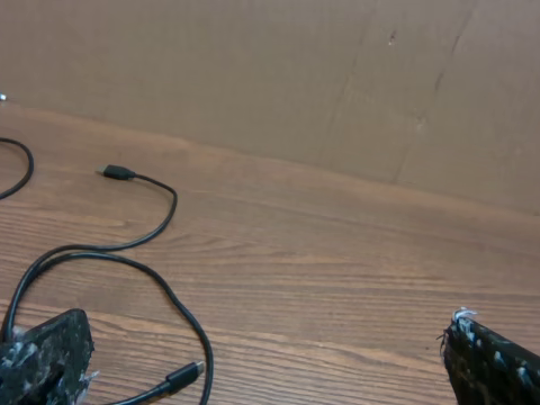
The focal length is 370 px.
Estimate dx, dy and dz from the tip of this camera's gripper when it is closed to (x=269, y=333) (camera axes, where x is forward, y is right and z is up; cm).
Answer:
(21.2, 0.0, -7.6)

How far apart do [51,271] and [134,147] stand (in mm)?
268

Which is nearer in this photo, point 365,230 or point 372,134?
point 365,230

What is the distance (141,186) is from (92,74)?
0.763ft

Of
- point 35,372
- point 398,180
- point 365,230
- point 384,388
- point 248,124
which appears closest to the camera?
point 35,372

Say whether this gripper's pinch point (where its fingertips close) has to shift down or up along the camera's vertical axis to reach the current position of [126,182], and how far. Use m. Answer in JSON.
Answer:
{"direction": "up", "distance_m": 0.058}

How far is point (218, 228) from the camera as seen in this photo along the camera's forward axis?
0.417 m

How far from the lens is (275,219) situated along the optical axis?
0.461 meters

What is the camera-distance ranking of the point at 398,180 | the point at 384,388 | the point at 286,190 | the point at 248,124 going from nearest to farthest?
the point at 384,388, the point at 286,190, the point at 248,124, the point at 398,180

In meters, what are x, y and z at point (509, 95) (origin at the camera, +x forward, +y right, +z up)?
(0.590, 0.392, 0.176)

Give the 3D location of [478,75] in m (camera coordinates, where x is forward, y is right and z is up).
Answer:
(0.573, 0.332, 0.201)

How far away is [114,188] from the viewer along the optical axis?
17.17 inches

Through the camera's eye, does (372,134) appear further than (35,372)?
Yes

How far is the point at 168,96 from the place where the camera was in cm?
57.6

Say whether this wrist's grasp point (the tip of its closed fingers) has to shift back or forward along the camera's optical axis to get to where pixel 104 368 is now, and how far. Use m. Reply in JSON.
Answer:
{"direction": "forward", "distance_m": 0.155}

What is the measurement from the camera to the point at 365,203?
1.836 ft

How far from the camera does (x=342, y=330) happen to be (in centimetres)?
32.9

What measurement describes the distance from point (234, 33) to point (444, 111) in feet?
1.188

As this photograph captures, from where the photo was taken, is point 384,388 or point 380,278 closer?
point 384,388

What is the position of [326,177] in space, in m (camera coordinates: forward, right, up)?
(0.608, 0.094, 0.042)

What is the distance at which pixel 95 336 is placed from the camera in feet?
0.878

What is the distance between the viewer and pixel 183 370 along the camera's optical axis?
25.3 cm

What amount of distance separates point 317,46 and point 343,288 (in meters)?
0.364

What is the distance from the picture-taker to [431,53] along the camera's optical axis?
1.821 ft

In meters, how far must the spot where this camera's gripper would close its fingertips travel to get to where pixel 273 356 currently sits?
0.214

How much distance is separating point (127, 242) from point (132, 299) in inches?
2.96

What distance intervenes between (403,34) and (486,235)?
0.334 metres
